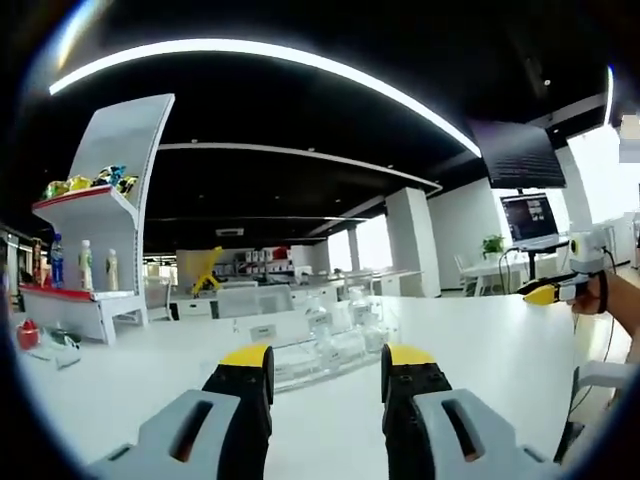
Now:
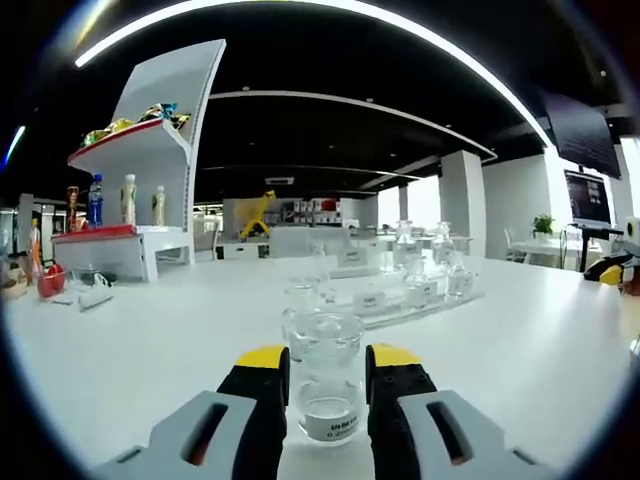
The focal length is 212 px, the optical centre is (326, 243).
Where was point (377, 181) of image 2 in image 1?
[325, 226]
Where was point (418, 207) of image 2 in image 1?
[368, 247]
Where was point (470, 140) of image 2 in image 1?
[413, 176]
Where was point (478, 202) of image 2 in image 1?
[426, 235]
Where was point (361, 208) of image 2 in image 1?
[312, 254]
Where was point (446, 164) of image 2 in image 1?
[391, 203]
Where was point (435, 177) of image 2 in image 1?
[382, 216]
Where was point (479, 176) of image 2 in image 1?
[425, 210]
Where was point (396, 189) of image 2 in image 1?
[345, 232]
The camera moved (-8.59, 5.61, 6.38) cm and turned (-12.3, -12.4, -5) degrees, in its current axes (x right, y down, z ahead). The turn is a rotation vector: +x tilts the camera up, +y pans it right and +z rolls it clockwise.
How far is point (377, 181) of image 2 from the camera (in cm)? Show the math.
Same point in image 1: (325, 226)
Lens distortion: small
Corrected for the turn = (325, 226) rotated by (12.3, 12.4, 5) degrees = (376, 180)
Disparity in x = 376 - 377 = -1 px, too small to triangulate
Depth ≈ 542.6 cm
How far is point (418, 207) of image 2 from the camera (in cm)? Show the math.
Same point in image 1: (368, 247)
Lens distortion: too large to triangulate
Depth ≈ 517.9 cm
